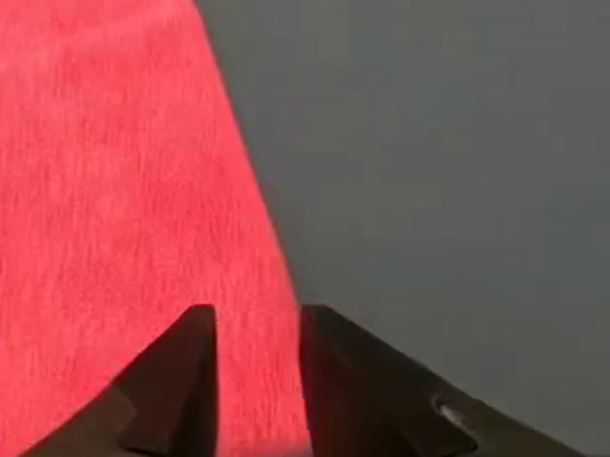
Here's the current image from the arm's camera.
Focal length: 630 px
Q: camera to the spot at (359, 90) distance pls
A: 240 mm
Q: The spot at (314, 8) — depth?
A: 254 mm
Q: Camera-to-spot at (609, 366) range?
A: 205 mm
